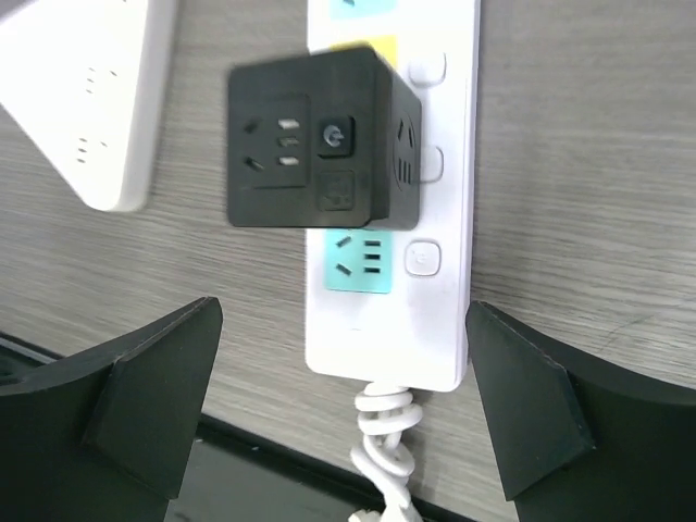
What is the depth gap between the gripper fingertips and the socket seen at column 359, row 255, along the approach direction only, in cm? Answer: Approximately 5.0 centimeters
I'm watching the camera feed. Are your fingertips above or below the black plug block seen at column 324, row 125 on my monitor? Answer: Below
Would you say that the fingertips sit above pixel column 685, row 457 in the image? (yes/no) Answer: Yes
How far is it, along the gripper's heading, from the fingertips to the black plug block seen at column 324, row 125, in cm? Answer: Approximately 4.1 centimeters
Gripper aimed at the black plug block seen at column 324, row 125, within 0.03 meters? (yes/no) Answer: No
